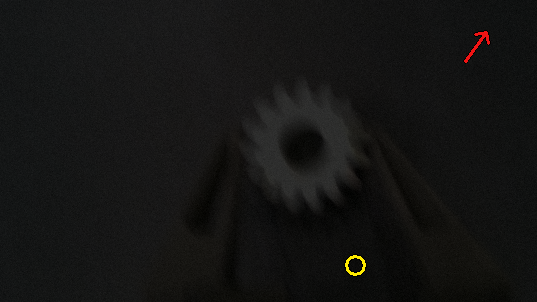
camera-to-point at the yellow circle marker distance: 0.13 meters
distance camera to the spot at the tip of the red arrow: 0.12 meters
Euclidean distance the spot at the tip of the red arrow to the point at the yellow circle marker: 0.10 meters
